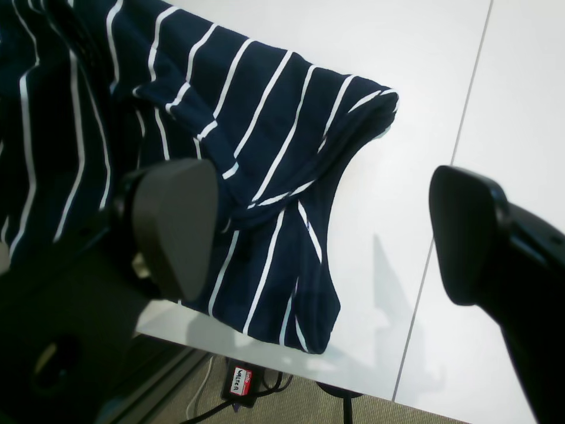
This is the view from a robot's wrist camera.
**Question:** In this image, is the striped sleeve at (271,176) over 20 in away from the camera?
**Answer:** Nope

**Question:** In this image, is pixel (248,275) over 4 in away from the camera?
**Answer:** Yep

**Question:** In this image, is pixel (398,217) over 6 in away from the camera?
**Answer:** Yep

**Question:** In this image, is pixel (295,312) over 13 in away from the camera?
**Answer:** Nope

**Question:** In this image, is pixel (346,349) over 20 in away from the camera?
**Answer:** Nope

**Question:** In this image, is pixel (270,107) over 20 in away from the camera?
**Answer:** Nope

